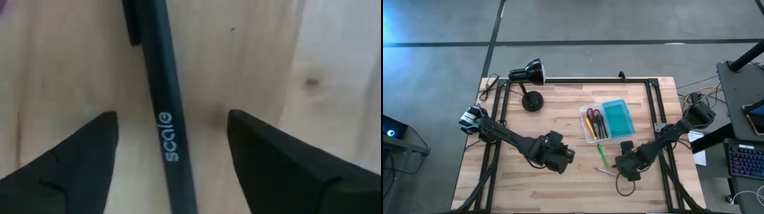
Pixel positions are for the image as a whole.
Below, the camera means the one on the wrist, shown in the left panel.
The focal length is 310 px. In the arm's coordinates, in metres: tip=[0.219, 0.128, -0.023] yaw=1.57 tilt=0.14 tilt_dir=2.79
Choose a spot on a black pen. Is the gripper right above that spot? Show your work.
Black pen: at (160, 67)
Going straight down, the gripper lands at: (178, 128)
Gap right in the image ≈ -0.008 m
Gap up in the image ≈ 0.024 m
Image right, in the arm's axes = (cos(yaw), sin(yaw)) = (cos(1.57), sin(1.57)) = (0.001, 1.000)
Image up, in the arm's axes = (-sin(yaw), cos(yaw)) = (-1.000, 0.001)
Move = gap right × image right + gap up × image up = -0.008 × (0.001, 1.000) + 0.024 × (-1.000, 0.001) = (-0.024, -0.008) m
Target = tip + move = (0.219, 0.128) + (-0.024, -0.008) = (0.195, 0.120) m
Length of the move = √((-0.024)² + (-0.008)²) = 0.025 m
Lined up (within 0.02 m)? 0.025 ≥ 0.02, so no
